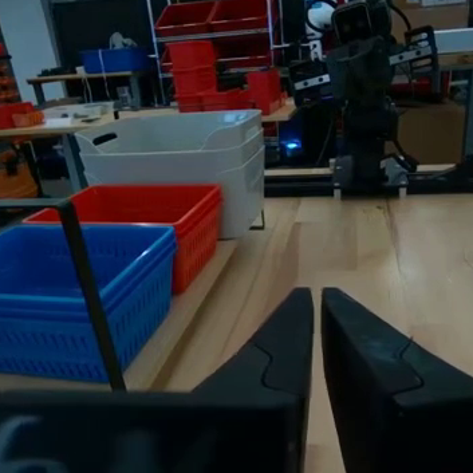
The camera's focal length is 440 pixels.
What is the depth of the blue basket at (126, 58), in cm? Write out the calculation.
Actual span ≈ 54.0 cm
Edge pixels: (82, 62), (148, 58)
Span in the image = sqrt((148 - 82)^2 + (62 - 58)^2) = 66 px
Depth = focal length * actual span / span in the image = 440 * 54.0 / 66 = 360.0 cm
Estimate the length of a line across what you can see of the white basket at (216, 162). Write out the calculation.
Actual span ≈ 20.1 cm
Edge pixels: (86, 174), (263, 174)
Span in the image = 263 - 86 = 177 px
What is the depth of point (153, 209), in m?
0.469
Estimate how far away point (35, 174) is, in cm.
336.5
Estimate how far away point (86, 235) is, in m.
0.354
